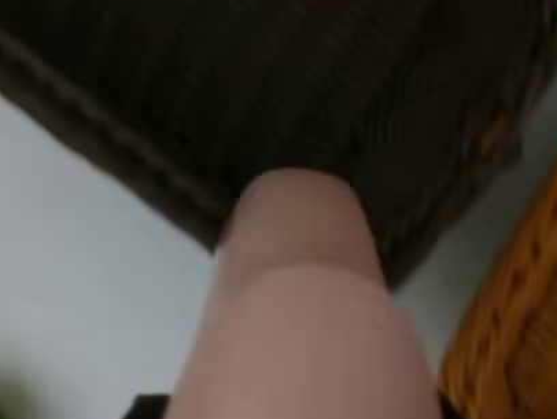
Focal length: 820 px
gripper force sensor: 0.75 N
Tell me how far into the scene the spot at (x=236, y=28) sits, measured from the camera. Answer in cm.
31.5

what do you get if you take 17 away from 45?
45 minus 17 is 28.

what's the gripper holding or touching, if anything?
maybe a smooth pink, rounded object

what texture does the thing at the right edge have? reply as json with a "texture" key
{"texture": "woven"}

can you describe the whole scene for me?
a smooth pink, rounded object pokes up from the bottom of the view toward the corner of a dark, ribbed item on a pale surface. part of an orange-brown woven thing shows at the right edge. the picture is dim and rather blurry.

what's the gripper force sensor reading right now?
the gripper force sensor reads 0.75 N.

